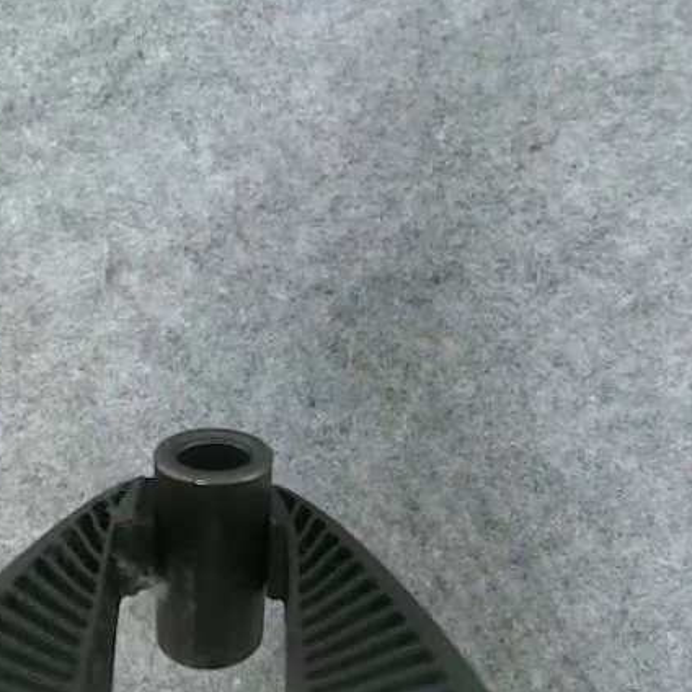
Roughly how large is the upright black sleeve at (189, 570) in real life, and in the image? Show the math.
Actual size ≈ 4.2 cm
Endpoints: (183, 664), (200, 429)
Size in the image = √((200 - 183)² + (664 - 429)²) = 236 px
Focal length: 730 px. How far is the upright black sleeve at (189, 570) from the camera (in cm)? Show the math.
Depth = focal length × actual size / size in the image = 730 × 4.2 / 236 = 13.0 cm
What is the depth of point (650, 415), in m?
0.224
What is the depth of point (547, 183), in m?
0.243
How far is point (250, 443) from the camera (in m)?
0.131
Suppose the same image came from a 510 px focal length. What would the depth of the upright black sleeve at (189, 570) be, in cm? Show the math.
Depth = focal length × actual size / size in the image = 510 × 4.2 / 236 = 9.1 cm
